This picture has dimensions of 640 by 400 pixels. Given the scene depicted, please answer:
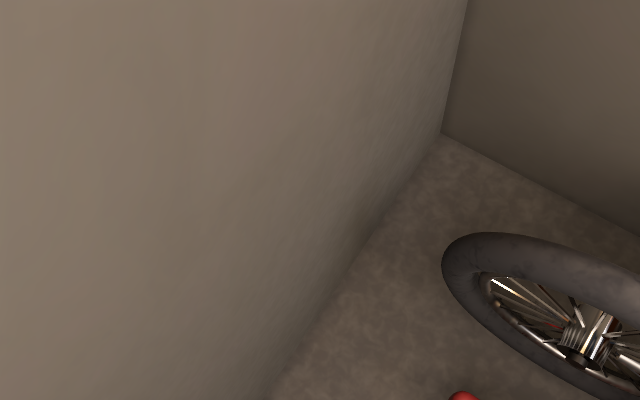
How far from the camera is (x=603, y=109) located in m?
1.790

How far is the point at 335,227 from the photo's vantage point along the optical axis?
1780 millimetres

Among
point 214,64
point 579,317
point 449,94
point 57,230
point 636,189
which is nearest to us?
point 57,230

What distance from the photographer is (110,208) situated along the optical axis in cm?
72.5

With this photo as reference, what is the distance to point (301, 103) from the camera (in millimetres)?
1068

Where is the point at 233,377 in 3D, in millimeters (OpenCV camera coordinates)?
(-243, 499, 1655)

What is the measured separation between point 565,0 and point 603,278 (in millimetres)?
727

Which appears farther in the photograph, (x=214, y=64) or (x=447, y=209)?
(x=447, y=209)

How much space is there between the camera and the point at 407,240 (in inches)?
92.69

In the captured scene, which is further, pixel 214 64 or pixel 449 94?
pixel 449 94

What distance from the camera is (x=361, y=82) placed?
4.249 feet

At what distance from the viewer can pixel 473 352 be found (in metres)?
2.176

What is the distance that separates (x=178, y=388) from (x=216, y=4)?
90.2cm

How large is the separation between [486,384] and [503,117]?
3.184ft

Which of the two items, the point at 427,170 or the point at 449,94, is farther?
the point at 427,170

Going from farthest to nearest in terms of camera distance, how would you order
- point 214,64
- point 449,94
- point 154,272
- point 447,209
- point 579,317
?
point 447,209, point 449,94, point 579,317, point 154,272, point 214,64

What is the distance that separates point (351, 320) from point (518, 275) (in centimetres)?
91.9

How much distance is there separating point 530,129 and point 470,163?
1.256ft

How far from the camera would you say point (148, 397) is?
116.7cm

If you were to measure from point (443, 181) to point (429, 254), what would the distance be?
1.051 feet

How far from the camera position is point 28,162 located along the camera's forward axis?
1.866 feet

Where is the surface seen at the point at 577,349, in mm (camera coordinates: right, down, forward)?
(717, 416, 1637)

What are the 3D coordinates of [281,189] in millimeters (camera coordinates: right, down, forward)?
(-79, -22, 1209)
